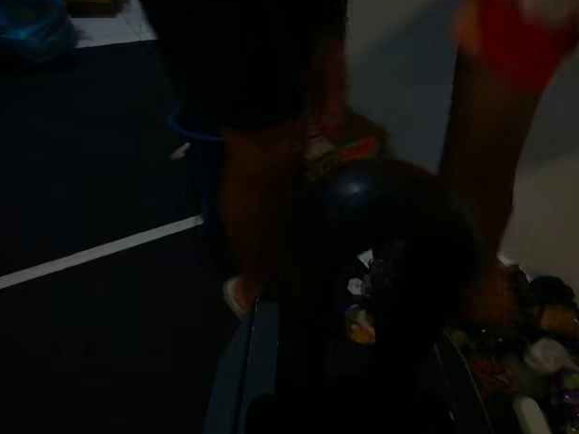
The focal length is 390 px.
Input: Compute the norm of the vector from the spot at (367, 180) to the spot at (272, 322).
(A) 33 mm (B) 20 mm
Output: (A)
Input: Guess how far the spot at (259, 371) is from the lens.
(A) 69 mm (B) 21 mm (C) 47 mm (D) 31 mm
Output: (A)
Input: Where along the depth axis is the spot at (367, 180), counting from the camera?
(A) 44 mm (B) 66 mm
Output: (B)
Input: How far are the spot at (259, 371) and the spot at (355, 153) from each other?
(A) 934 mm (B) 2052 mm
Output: (A)
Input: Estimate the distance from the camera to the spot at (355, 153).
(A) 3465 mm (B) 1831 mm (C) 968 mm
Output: (C)
